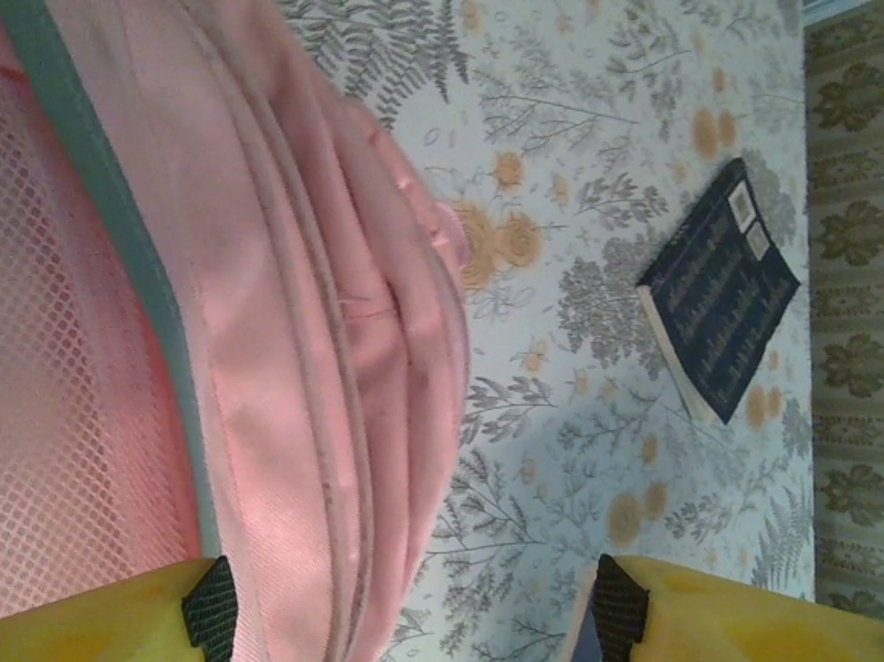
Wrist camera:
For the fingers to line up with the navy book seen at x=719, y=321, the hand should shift twenty-four centimetres right.
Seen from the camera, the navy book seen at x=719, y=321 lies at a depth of forty-five centimetres.
